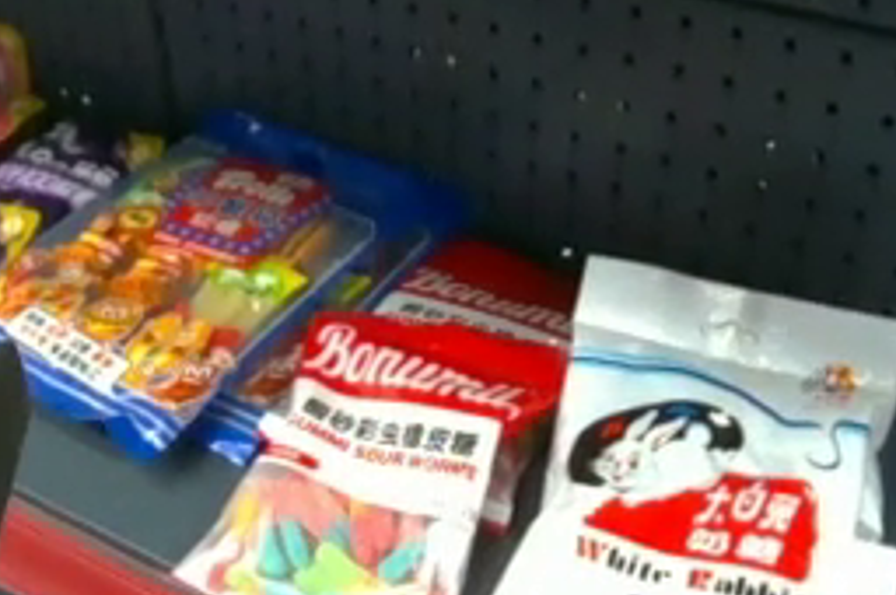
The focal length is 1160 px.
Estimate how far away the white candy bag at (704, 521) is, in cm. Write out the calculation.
Real size ~ 12.5 cm
Endpoints: (547, 481), (862, 562)
Size in pixels = sqrt((862 - 547)**2 + (562 - 481)**2) = 325 px
Depth = focal length * real size / size in pixels = 1160 * 12.5 / 325 = 44.6 cm
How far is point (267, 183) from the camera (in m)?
0.647
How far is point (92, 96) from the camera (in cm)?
78.2
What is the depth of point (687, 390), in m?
0.489
